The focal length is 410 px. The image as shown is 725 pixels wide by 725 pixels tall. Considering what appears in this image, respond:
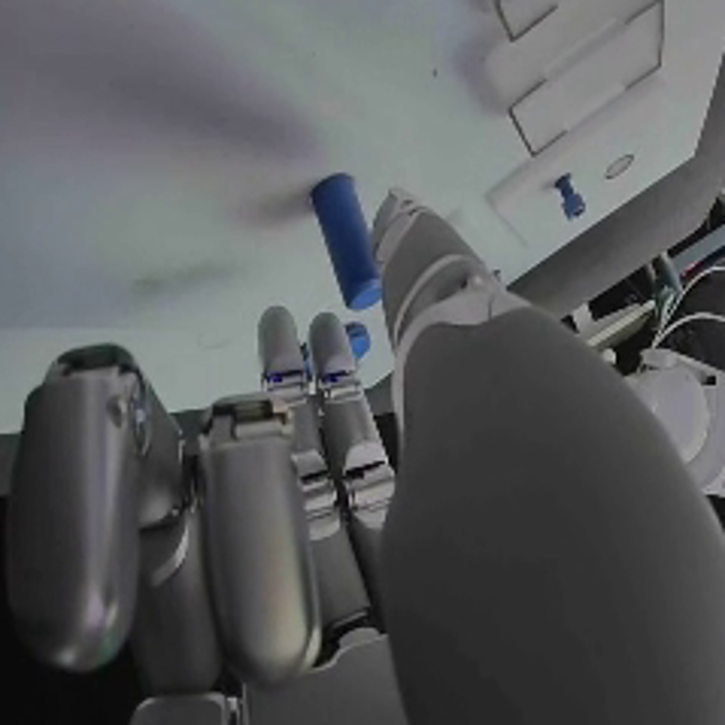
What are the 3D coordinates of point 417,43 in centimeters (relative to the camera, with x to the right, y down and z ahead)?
(1.4, -8.0, 11.3)

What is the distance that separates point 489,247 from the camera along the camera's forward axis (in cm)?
26.2

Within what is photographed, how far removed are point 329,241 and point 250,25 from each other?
59 millimetres

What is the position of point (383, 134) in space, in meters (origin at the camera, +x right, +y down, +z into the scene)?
(0.006, -0.066, 0.140)

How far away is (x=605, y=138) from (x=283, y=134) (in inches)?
6.81

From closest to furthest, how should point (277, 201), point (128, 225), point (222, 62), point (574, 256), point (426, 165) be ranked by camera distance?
point (222, 62)
point (128, 225)
point (277, 201)
point (426, 165)
point (574, 256)

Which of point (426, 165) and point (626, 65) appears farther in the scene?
point (426, 165)

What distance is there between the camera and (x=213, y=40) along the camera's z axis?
0.082 metres

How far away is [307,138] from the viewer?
0.120 m

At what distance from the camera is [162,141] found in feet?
0.310

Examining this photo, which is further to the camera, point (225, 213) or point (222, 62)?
point (225, 213)

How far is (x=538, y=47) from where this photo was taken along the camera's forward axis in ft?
0.358

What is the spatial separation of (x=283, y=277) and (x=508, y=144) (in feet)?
0.381

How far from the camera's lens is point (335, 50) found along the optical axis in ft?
0.344

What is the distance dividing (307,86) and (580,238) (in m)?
0.327

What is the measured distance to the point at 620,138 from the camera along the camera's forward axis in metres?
0.189

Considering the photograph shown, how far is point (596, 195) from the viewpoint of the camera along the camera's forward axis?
249 millimetres

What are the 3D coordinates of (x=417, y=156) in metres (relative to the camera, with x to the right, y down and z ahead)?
(0.020, -0.068, 0.160)

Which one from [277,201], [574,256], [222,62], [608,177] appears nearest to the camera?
[222,62]

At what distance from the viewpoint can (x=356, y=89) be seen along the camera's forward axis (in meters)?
0.118

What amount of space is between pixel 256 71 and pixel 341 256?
0.052 m

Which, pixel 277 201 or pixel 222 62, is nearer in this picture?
pixel 222 62

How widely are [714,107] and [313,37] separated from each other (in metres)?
0.299
